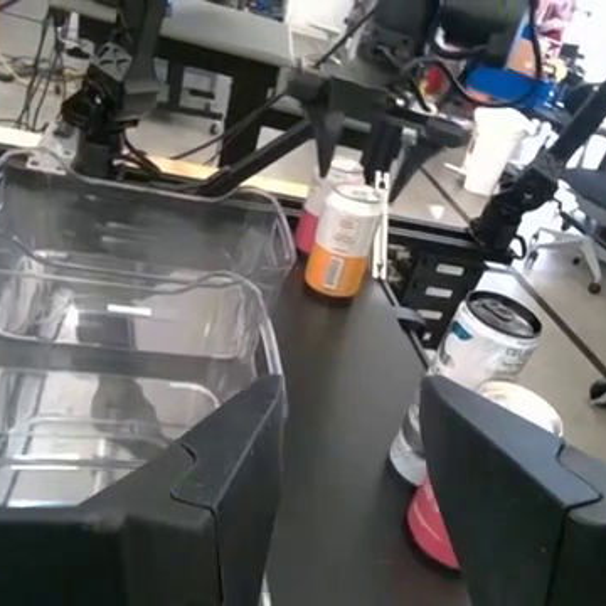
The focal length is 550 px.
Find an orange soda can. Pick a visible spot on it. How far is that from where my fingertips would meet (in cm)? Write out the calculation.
Where the fingertips would meet: at (360, 403), depth ~ 11.0 cm
Orange soda can: at (335, 268), depth ~ 66.2 cm
Forward = object depth - fingertip depth = 66.2 - 11.0 = 55.2 cm
Right of the fingertips ~ 2.2 cm
Down from the fingertips ~ -6.7 cm
Straight-line distance = sqrt(forward**2 + right**2 + down**2) = sqrt(55.2**2 + 2.2**2 + (-6.7)**2) = 55.6 cm
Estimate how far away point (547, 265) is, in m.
3.482
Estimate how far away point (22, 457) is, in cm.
37.7
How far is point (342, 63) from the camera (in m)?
0.527
